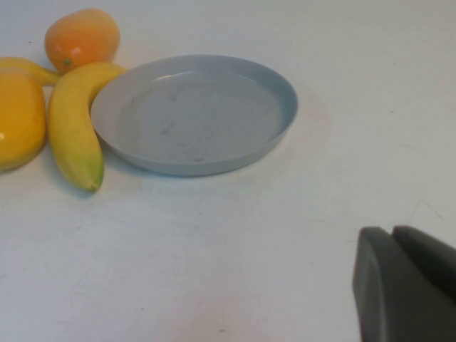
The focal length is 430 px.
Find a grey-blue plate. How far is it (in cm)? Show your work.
Pixel: (195, 115)
Edges: (91, 115), (296, 115)
Apparent size = 296 - 91 = 205 px
Actual size ≈ 16.5 cm
Distance = focal length · actual size / apparent size = 430 · 16.5 / 205 = 34.6 cm
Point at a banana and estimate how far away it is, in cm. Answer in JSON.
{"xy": [75, 132], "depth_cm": 31.4}
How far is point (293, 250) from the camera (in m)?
0.268
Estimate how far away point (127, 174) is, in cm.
32.2
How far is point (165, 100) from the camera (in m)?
0.389
